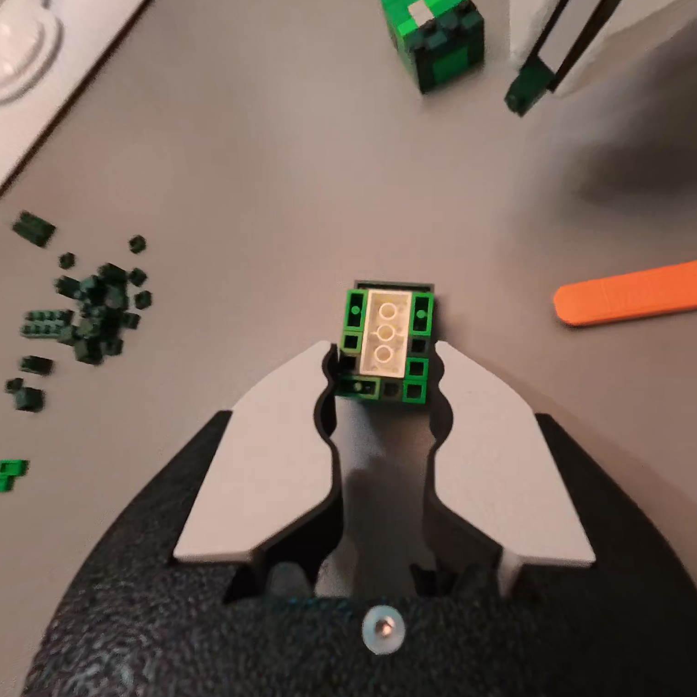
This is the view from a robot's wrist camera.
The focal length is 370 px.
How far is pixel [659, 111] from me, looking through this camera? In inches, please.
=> About 5.6 in.
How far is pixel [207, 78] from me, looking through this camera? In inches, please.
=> About 9.7 in.
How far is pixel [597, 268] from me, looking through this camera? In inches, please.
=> About 5.2 in.
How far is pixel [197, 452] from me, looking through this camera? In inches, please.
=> About 3.3 in.
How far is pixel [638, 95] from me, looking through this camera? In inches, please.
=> About 5.8 in.
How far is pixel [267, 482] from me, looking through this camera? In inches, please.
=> About 2.9 in.
